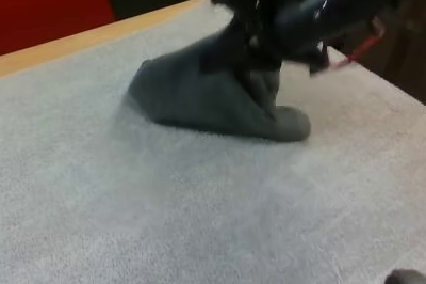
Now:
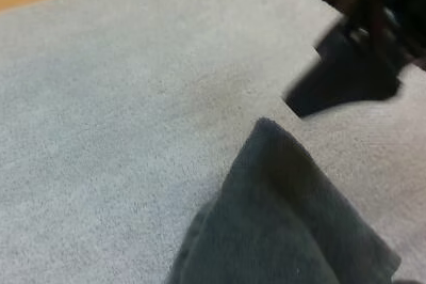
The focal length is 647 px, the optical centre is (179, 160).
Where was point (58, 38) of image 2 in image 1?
[71, 95]
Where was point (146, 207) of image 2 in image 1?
[163, 258]
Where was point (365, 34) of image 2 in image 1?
moved
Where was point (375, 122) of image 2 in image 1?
[387, 163]
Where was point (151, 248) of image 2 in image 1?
out of view
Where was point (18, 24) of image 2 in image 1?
[33, 82]
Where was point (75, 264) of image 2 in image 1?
out of view
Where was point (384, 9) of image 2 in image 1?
moved
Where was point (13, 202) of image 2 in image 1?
[32, 258]
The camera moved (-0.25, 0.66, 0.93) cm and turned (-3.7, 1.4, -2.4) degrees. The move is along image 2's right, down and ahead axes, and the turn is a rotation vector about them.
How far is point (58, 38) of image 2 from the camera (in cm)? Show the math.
Same point in image 1: (71, 95)
Lens distortion: small
Without the rotation = (71, 95) rotated by (3.7, -1.4, 2.4) degrees = (57, 47)
Shift in y = 47 - 38 = 9 px, too small to triangulate
Depth ≈ 63.0 cm
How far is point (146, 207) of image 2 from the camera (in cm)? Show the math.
Same point in image 1: (163, 258)
Lens distortion: small
Without the rotation = (163, 258) rotated by (3.7, -1.4, 2.4) degrees = (144, 215)
Shift in y = 215 - 207 = 8 px, too small to triangulate
Depth ≈ 50.7 cm
